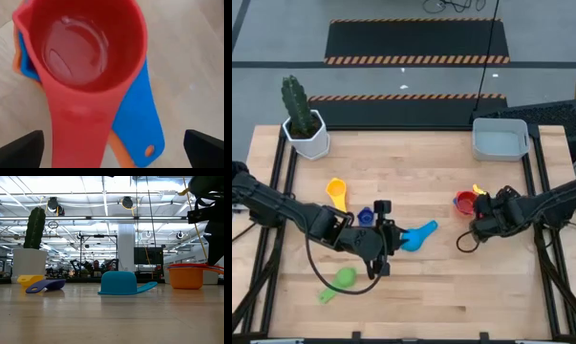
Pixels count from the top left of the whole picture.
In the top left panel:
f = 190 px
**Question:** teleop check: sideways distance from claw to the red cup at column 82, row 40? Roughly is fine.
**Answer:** Left by 19 mm

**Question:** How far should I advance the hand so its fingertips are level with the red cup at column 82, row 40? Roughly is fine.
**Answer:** Around 44 mm

